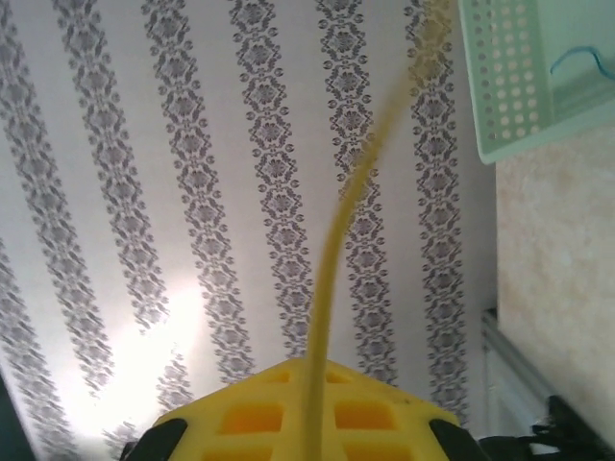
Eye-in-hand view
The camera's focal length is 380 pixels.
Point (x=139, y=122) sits 62.1 cm from the camera.
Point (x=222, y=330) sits 70.8 cm from the camera.
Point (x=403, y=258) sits 66.6 cm from the camera.
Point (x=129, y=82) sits 60.6 cm from the camera.
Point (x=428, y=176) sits 63.2 cm from the camera.
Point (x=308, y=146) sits 62.5 cm from the camera.
